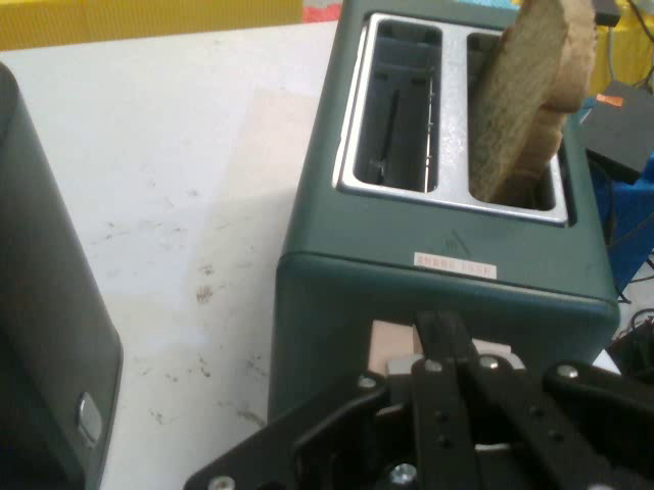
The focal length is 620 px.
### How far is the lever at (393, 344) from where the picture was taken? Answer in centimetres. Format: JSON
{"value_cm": 21.6}

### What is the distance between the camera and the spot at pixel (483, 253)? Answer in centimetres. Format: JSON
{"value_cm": 22.9}

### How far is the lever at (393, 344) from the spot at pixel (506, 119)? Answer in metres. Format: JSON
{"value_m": 0.133}

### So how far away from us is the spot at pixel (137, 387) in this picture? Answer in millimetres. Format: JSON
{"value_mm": 350}

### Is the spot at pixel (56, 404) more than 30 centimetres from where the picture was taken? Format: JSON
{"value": false}

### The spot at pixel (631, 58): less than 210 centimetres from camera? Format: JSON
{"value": true}

